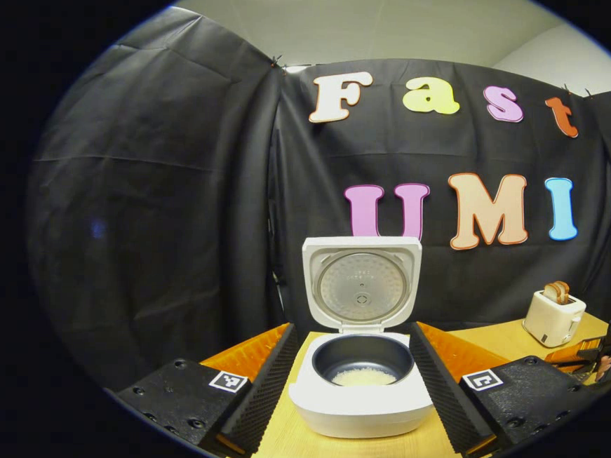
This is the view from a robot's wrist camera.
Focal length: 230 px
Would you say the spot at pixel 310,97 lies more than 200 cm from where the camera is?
no
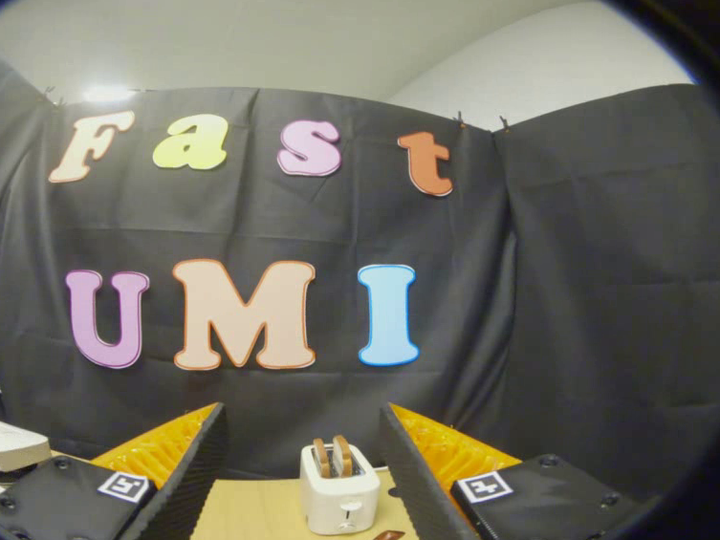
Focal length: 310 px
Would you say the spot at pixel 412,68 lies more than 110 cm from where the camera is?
yes
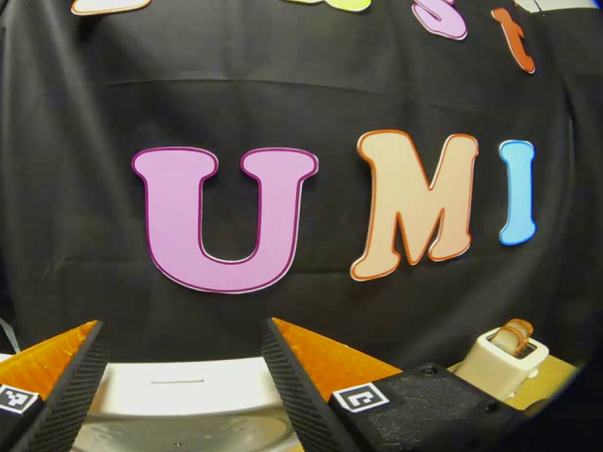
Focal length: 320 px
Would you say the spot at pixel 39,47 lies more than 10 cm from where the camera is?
yes
